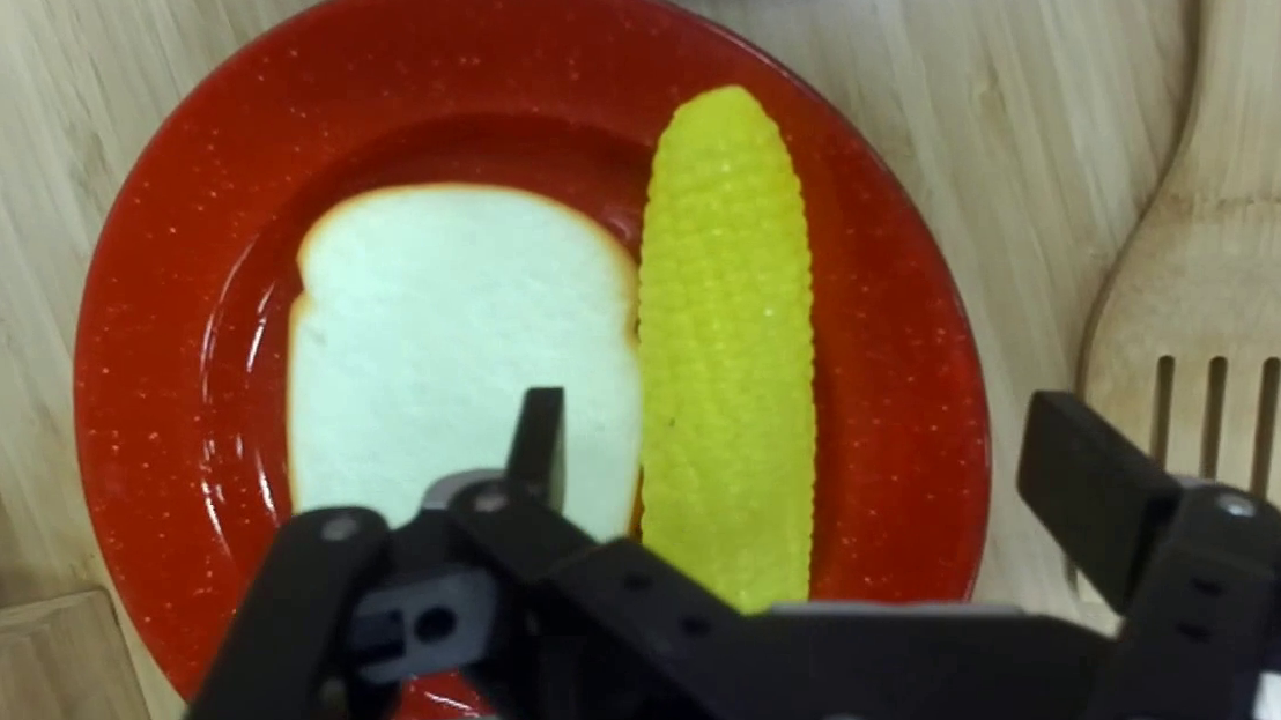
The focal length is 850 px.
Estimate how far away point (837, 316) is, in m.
0.211
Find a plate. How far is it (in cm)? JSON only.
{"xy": [460, 76], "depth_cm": 21.7}
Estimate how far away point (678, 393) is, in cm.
18.4
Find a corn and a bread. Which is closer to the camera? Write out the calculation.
Corn: at (727, 261), depth ≈ 17.8 cm
Bread: at (465, 304), depth ≈ 22.5 cm
Comparison: 17.8 < 22.5
Answer: corn
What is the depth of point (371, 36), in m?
0.214
